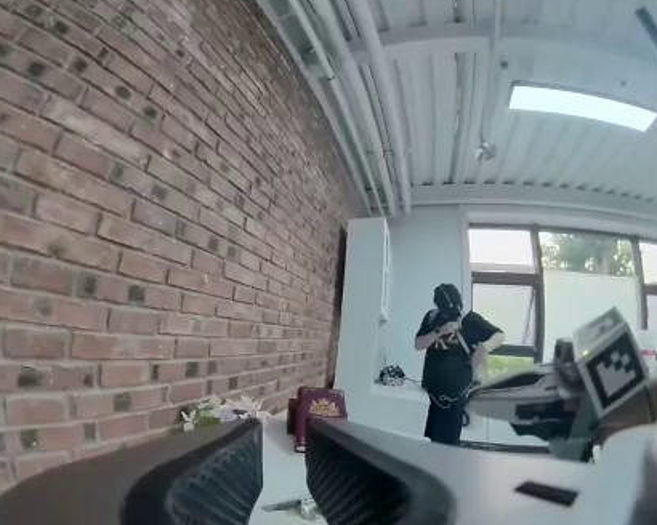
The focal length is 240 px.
Range to the spot at pixel (395,360) (meters)? Round it.

2.39 m

How far does the spot at pixel (258,338) lie from the point of view of this shot (meters)? Round it.

0.82 m

Is the spot at pixel (322,260) in excess of 2 m from the lens? Return a boolean.

false

